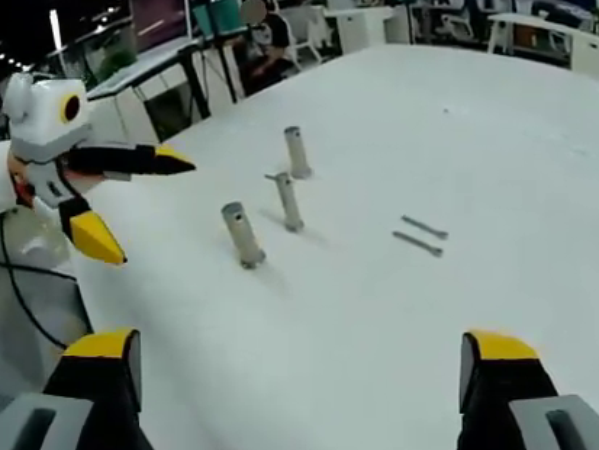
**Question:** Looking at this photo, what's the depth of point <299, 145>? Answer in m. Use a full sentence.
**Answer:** From the lens, point <299, 145> is about 0.363 m away.

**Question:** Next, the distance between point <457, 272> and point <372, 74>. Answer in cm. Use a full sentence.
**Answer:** The straight-line distance between point <457, 272> and point <372, 74> is 62.4 cm.

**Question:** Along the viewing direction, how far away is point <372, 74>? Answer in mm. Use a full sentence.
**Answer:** Measured from the camera, point <372, 74> is 696 mm away.

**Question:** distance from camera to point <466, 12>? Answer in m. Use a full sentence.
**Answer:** The camera sees point <466, 12> at a depth of 3.170 m.

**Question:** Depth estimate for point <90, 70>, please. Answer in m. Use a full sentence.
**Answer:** Point <90, 70> lies at roughly 3.784 m from the camera.

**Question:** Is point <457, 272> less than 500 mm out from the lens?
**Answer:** Yes.

